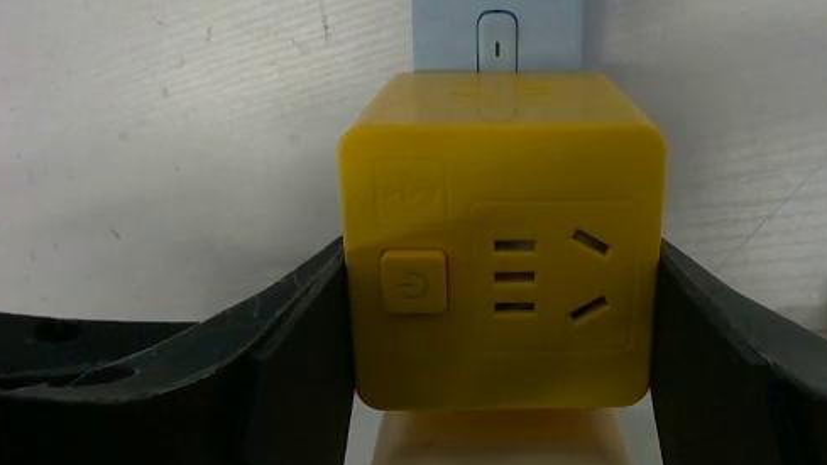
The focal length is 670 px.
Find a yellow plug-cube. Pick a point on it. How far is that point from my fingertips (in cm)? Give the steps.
Where the fingertips would meet: pixel (504, 253), depth ≈ 14.9 cm
Yellow plug-cube: pixel (503, 195), depth ≈ 11.7 cm
Ahead = object depth − fingertip depth = 11.7 − 14.9 = -3.2 cm
Right of the fingertips ≈ 0.0 cm
Down from the fingertips ≈ -1.4 cm
Straight-line distance = √(ahead² + right² + down²) = √((-3.2)² + 0.0² + (-1.4)²) = 3.5 cm
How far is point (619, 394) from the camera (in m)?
0.131
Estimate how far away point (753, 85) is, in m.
0.195
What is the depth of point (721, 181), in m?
0.205
